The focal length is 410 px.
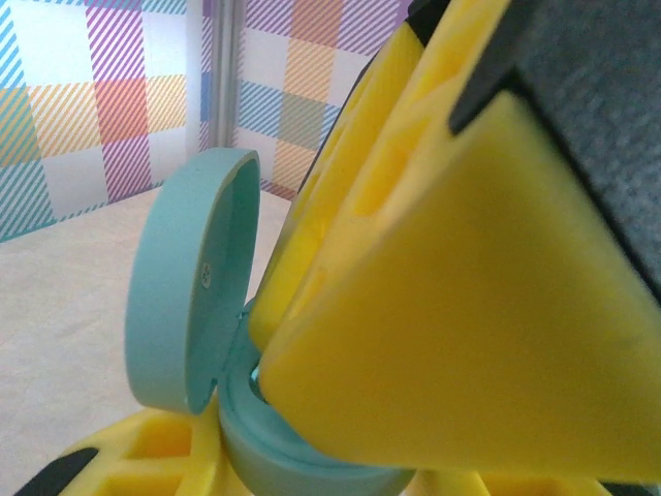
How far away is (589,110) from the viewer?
2.4 centimetres

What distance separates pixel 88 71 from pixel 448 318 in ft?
2.10

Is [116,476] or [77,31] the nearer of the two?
[116,476]

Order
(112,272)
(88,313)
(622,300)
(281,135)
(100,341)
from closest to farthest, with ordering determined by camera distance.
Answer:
(622,300) → (100,341) → (88,313) → (112,272) → (281,135)

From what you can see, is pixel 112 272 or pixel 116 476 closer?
pixel 116 476

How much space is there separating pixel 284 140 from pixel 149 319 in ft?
2.44

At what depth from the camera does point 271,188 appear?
821 mm

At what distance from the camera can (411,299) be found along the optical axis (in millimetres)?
32

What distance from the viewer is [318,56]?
2.212ft

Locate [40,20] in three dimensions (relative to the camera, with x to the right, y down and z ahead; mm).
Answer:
(-324, -262, 459)

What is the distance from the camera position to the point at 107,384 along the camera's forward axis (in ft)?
1.13

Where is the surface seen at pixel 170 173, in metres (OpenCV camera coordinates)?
(-0.278, -0.138, 0.732)

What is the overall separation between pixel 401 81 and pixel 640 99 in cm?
5.2

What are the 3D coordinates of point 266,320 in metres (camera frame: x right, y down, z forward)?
(-0.009, 0.012, 0.065)

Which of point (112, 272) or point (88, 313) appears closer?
point (88, 313)

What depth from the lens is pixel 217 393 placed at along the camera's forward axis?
6.6 centimetres

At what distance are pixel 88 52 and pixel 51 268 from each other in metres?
0.28

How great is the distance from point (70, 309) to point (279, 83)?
0.51 meters

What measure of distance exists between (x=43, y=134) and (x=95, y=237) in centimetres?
14.1

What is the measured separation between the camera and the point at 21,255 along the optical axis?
465mm

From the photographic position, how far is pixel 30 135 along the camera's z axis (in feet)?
1.61

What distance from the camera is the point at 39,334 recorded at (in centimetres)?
37.6

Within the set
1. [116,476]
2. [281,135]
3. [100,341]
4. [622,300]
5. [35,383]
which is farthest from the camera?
[281,135]
